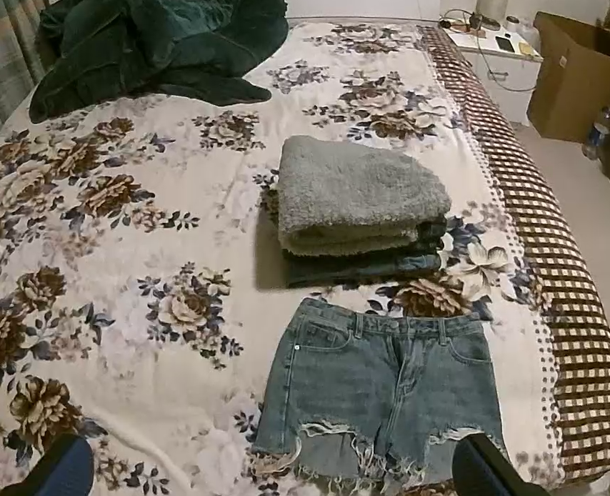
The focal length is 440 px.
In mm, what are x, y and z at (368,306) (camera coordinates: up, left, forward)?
(-123, -135, 917)

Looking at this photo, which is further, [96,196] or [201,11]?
[201,11]

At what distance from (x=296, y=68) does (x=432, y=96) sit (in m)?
0.531

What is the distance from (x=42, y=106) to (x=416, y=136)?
1.399 metres

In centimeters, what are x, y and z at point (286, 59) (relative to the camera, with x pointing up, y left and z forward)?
(77.9, 6.2, 168.9)

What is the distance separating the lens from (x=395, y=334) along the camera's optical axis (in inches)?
34.18

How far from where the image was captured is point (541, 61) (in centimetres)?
192.2

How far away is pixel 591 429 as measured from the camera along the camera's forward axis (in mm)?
740

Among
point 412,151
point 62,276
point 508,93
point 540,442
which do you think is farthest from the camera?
point 508,93

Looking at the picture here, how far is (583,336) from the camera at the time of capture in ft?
2.785

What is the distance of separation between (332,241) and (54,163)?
1007mm

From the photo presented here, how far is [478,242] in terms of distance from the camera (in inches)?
40.24

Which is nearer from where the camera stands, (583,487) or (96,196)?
(583,487)

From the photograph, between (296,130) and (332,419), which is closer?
(332,419)

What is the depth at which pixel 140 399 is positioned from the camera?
80.2cm

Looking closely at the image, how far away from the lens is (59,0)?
1.826 metres

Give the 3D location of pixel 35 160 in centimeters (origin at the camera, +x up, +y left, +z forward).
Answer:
(33.5, 91.9, 129.2)

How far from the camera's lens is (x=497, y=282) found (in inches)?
37.26

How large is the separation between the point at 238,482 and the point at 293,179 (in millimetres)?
603

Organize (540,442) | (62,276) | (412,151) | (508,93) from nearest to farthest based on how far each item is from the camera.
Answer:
(540,442), (62,276), (412,151), (508,93)

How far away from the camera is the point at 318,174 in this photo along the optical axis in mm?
902

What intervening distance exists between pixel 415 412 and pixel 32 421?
2.658 ft

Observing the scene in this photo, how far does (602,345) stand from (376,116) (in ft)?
3.145
